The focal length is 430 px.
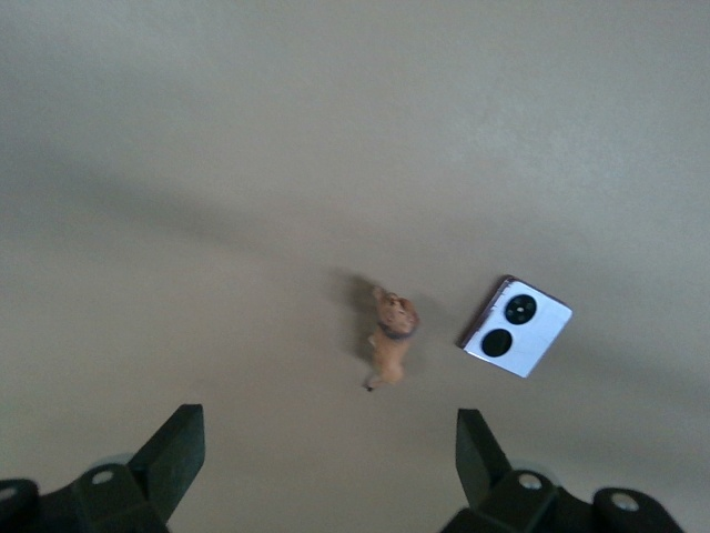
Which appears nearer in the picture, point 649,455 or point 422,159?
point 422,159

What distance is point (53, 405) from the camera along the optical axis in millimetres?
427

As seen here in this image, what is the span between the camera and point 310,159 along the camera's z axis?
14.08 inches

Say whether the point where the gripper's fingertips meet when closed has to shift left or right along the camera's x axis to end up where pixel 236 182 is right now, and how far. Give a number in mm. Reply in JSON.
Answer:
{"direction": "left", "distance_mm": 92}

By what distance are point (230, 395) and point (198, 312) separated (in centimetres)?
9.5

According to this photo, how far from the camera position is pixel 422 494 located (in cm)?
49.2

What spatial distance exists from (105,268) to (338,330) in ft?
0.712

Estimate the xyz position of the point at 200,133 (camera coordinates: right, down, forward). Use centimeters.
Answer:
(-12.8, -11.1, 34.6)

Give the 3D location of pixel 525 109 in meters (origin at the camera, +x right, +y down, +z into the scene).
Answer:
(0.138, -0.134, 0.353)

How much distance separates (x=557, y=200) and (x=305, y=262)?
9.11 inches

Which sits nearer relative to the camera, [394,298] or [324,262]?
[394,298]

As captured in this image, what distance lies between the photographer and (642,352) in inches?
17.40

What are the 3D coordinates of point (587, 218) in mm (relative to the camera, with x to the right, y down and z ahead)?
(208, -48, 388)

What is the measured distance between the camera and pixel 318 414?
447 millimetres

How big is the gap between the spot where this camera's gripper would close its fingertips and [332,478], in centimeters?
35.6

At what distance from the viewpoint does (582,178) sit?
37.5cm

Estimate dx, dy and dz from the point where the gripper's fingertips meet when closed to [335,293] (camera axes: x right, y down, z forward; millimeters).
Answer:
(-11, -41, 236)

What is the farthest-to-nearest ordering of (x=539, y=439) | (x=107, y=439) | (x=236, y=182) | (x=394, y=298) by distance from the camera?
1. (x=539, y=439)
2. (x=107, y=439)
3. (x=236, y=182)
4. (x=394, y=298)

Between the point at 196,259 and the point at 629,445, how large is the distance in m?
0.508

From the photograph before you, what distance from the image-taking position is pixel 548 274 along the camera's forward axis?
405mm

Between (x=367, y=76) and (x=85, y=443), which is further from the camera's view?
(x=85, y=443)

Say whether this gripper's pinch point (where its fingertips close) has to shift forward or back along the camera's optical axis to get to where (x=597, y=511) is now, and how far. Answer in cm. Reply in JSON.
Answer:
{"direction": "back", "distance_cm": 6.8}

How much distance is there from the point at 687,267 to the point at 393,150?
0.309 m

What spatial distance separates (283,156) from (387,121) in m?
0.090

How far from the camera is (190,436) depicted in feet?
0.457

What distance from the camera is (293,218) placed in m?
0.374

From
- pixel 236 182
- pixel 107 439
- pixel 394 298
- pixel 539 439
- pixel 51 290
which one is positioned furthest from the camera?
pixel 539 439
